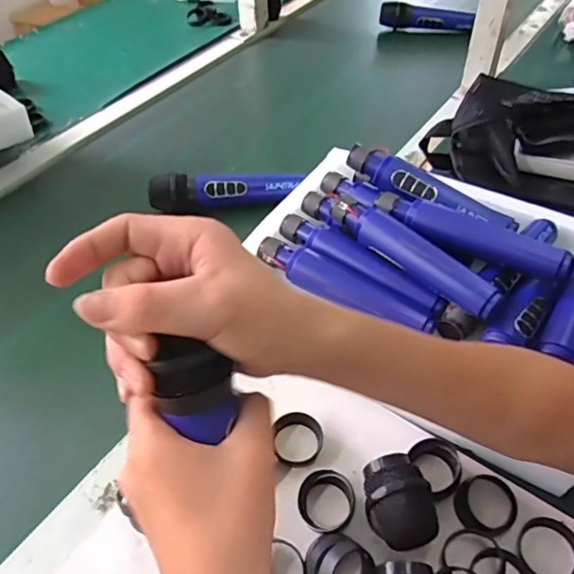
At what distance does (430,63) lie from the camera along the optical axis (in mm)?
1010

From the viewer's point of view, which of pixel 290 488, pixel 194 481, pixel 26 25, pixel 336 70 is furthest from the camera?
pixel 26 25

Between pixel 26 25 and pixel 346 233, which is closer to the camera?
pixel 346 233

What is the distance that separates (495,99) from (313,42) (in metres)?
0.461

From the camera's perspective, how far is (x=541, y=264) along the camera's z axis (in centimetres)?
47.8

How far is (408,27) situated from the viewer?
1.011 metres

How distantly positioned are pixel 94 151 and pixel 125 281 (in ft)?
1.842

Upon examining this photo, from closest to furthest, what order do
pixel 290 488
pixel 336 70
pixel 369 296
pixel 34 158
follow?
pixel 290 488 < pixel 369 296 < pixel 34 158 < pixel 336 70

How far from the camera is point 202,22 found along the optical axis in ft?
3.482

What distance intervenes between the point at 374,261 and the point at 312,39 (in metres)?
0.663

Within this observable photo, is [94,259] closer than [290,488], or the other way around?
[94,259]

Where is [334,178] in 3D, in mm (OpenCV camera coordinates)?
(56, -129, 621)

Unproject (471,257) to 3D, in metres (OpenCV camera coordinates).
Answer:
(0.179, -0.029, 0.511)

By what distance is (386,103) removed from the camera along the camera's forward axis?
101.7 centimetres

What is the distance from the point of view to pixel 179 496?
0.244 metres

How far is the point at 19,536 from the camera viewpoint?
452 mm

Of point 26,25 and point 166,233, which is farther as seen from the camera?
point 26,25

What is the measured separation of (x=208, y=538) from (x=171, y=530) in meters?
0.018

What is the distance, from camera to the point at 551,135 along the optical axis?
0.697 m

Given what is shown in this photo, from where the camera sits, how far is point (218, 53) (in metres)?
0.986

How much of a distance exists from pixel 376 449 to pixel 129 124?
602mm

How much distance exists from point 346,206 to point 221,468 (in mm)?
340

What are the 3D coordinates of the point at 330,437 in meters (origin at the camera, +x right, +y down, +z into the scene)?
(0.037, 0.130, 0.454)
